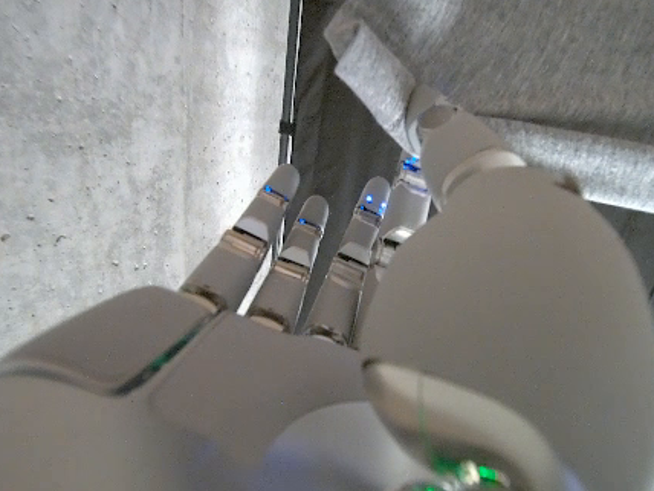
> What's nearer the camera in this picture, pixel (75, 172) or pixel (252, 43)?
pixel (75, 172)
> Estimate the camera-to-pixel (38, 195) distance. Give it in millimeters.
405 millimeters
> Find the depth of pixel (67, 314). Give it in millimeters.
475 millimeters
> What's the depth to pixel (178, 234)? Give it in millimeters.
639 millimeters
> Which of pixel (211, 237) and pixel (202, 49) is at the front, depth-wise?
pixel (202, 49)
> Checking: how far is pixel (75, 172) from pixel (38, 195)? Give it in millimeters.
48 millimeters
